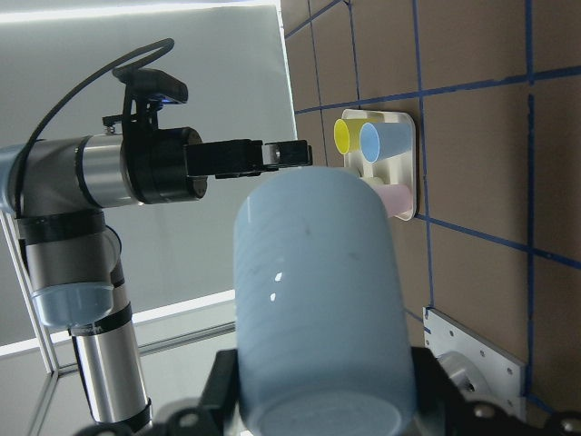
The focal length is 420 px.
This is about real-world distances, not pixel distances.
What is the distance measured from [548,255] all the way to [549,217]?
0.06 meters

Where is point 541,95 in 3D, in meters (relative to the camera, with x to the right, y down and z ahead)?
(0.320, -0.157, 0.540)

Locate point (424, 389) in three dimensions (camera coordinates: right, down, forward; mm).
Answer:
(39, 50, 124)

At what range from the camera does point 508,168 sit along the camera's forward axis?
0.61m

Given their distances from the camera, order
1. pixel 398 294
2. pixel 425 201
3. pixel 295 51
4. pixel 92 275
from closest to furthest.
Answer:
pixel 398 294
pixel 92 275
pixel 425 201
pixel 295 51

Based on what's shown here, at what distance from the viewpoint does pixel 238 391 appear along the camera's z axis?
0.424ft

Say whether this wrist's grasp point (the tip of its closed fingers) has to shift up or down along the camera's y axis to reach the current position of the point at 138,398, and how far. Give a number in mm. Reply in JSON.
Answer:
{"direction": "down", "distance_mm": 181}

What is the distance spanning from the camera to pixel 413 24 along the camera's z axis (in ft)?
2.47

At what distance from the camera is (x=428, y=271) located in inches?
34.10

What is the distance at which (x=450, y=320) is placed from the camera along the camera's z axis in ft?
2.69

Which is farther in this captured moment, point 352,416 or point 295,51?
point 295,51

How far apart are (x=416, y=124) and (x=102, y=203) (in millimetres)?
602

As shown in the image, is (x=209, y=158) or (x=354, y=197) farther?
(x=209, y=158)

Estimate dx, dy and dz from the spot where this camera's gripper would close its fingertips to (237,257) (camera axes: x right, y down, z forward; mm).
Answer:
(-33, -42, 3)

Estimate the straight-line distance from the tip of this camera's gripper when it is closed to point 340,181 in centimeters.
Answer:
7.2

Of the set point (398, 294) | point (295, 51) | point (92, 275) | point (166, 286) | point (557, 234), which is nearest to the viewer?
point (398, 294)

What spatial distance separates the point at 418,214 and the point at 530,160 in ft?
0.98

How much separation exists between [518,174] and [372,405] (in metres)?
0.58

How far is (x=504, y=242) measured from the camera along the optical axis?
651mm

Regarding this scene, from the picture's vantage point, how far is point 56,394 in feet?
4.75

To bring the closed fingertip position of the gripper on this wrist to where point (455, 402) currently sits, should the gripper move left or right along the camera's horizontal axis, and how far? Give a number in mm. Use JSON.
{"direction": "right", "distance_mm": 31}

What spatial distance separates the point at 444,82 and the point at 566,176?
0.27m

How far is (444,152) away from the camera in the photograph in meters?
0.74

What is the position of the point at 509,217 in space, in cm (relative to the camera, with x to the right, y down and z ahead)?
(32.5, -0.1, 63.1)

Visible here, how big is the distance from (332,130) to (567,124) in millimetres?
710

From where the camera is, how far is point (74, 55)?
63.76 inches

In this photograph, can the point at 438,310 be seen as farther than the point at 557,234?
Yes
